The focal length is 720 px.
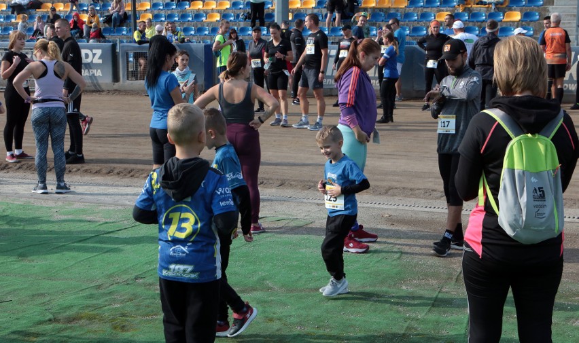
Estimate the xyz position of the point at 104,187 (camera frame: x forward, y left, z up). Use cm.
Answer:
(905, 234, -21)

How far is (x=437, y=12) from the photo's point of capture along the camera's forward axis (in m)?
24.4

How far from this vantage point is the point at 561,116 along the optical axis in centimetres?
302

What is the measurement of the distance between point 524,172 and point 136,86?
1901cm

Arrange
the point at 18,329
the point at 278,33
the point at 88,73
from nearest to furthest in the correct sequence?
the point at 18,329
the point at 278,33
the point at 88,73

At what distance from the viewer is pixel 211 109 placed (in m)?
4.91

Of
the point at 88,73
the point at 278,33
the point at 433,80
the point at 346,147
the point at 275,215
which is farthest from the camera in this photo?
the point at 88,73

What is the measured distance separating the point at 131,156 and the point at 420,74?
30.8ft

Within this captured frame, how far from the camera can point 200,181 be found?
3416 millimetres

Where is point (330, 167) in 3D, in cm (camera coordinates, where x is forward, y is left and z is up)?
(535, -31, 3)

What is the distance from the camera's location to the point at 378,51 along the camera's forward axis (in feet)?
20.9

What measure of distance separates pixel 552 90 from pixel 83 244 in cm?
1241

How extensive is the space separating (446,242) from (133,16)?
20210 mm

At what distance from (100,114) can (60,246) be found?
10.3 m

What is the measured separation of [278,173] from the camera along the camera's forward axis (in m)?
9.88

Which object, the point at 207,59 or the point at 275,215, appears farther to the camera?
the point at 207,59

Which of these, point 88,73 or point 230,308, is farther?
point 88,73

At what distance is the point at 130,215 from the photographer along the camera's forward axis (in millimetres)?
7531

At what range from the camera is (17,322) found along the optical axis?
15.1 ft

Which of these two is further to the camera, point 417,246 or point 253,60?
point 253,60

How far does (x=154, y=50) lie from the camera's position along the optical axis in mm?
7141

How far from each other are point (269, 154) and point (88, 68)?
12.2 m

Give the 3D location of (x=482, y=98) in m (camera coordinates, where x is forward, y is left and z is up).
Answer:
(13.27, -3.58, 1.35)
